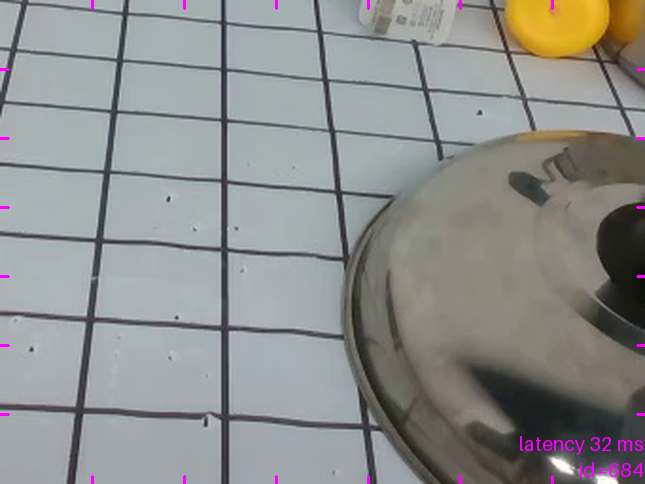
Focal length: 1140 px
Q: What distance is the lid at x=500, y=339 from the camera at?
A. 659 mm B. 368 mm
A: B
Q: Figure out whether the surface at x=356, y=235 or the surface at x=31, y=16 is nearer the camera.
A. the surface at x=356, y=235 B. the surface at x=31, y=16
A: A
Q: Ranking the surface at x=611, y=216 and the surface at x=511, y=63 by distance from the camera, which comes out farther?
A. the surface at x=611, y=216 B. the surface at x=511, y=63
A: B
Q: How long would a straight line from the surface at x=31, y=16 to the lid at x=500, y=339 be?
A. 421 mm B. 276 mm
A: B
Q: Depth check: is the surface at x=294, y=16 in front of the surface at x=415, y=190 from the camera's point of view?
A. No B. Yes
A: A
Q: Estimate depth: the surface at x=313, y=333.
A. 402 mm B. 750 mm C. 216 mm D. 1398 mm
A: A
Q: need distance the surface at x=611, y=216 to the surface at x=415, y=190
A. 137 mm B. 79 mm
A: B
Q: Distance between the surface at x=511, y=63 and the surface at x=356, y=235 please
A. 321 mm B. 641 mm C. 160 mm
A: C
